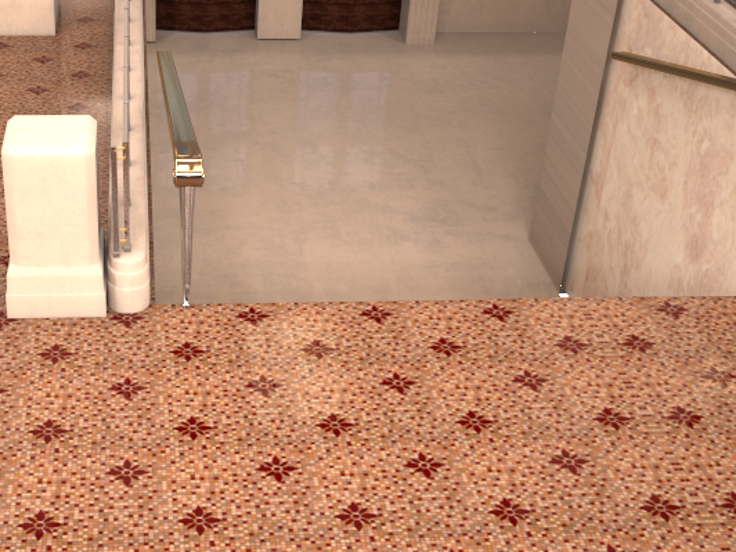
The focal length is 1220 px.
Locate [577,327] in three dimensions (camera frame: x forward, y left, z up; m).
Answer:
(5.67, -0.94, -0.24)

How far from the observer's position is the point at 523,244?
41.6 ft

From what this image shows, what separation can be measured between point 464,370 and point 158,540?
1.66 meters

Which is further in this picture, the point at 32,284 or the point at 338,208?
the point at 338,208

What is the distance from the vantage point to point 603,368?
17.7ft

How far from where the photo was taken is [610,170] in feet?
35.5

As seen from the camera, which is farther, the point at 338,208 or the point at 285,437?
the point at 338,208

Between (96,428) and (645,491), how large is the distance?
2112 millimetres

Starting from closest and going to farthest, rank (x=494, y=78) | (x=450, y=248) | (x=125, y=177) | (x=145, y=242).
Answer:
(x=125, y=177)
(x=145, y=242)
(x=450, y=248)
(x=494, y=78)

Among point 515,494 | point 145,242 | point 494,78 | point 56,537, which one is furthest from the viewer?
point 494,78

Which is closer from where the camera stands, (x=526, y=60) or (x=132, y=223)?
(x=132, y=223)

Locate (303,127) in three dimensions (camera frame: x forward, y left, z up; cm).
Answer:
(1479, 78, 178)

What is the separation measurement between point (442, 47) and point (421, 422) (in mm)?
13223

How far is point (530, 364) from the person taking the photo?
17.6ft

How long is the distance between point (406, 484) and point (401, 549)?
0.36 m

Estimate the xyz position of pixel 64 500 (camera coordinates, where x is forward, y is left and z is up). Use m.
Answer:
(4.32, 1.10, -0.82)

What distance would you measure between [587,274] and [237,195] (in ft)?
12.8

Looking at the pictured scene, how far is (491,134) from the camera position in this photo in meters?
15.0

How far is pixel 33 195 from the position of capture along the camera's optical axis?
16.6ft

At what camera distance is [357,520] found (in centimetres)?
439

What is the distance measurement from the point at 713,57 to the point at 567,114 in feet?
8.90

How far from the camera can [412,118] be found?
602 inches

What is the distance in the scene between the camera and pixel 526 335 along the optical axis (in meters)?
5.57
